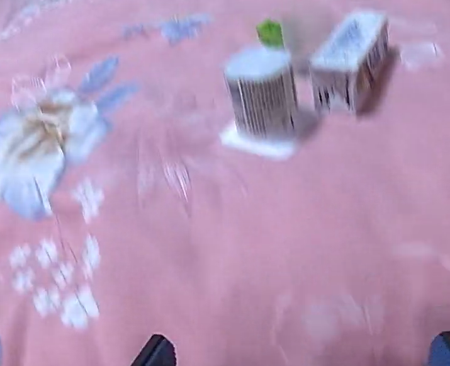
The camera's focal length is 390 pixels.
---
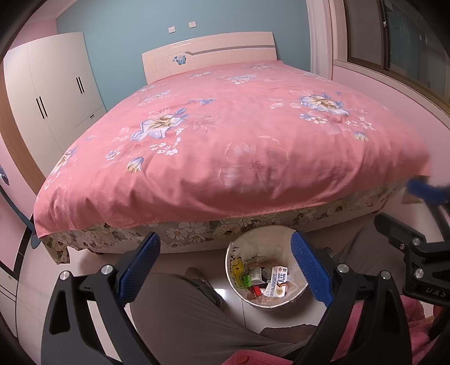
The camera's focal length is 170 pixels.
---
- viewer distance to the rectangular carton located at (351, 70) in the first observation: 271 mm.
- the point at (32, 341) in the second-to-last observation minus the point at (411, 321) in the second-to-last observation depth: 40 mm.
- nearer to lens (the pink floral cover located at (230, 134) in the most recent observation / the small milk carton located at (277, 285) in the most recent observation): The pink floral cover.
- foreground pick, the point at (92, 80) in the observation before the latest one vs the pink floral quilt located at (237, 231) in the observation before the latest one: The pink floral quilt located at (237, 231) in the observation before the latest one.
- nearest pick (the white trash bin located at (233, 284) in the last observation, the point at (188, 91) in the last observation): The white trash bin located at (233, 284) in the last observation.
